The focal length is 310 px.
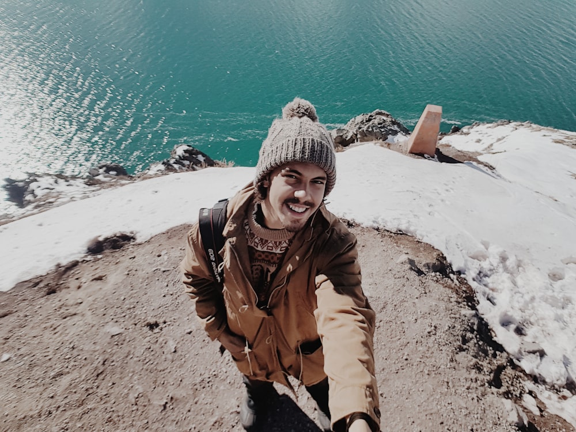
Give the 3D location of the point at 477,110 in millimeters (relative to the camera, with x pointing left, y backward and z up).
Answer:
(-19578, -32125, 10844)

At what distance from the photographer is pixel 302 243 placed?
2.04 m

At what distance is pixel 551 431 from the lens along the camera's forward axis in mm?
3414

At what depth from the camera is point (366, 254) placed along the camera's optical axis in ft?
18.0

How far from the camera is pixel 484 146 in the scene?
15.6m

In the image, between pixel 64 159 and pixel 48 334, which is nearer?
pixel 48 334

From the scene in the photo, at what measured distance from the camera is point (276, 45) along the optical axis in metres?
41.3

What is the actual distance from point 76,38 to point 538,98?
5403cm

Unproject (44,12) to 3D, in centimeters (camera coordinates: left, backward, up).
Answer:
(3412, -4356, 2848)

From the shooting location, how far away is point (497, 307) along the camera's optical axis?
4.81 metres

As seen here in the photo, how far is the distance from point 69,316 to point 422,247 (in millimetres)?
5761

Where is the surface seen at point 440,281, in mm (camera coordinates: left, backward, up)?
(-2476, -5043, -1068)

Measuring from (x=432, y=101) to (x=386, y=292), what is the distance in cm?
3443

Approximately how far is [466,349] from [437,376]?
0.67 metres

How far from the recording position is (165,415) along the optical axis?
340 cm

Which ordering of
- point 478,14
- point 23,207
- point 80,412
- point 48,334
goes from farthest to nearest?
point 478,14, point 23,207, point 48,334, point 80,412

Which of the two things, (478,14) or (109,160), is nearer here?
(109,160)

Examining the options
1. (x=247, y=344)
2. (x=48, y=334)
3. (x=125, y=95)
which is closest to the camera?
(x=247, y=344)

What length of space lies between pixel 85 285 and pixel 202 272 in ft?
11.9

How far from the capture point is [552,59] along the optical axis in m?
38.1

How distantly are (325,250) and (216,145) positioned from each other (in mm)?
28496

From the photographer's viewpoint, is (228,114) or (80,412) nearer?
(80,412)

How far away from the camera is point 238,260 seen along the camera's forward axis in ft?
7.02
